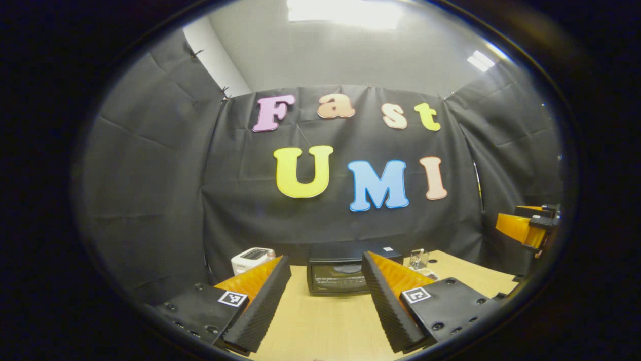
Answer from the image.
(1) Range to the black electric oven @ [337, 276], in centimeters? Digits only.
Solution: 51.2
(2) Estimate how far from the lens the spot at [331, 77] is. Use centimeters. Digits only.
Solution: 235.3
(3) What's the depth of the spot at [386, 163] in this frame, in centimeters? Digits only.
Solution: 96.4
